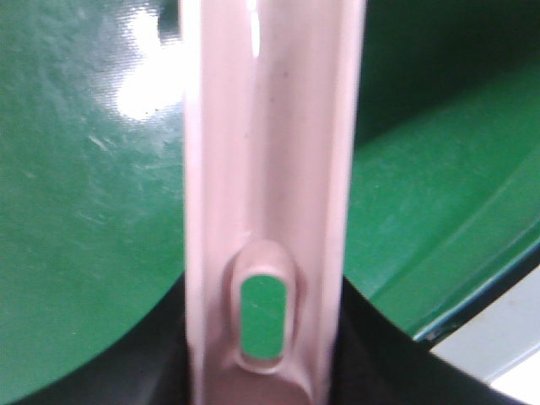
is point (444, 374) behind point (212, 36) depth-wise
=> no
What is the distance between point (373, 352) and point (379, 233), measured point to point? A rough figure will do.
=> 0.13m
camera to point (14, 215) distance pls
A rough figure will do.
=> 0.20m
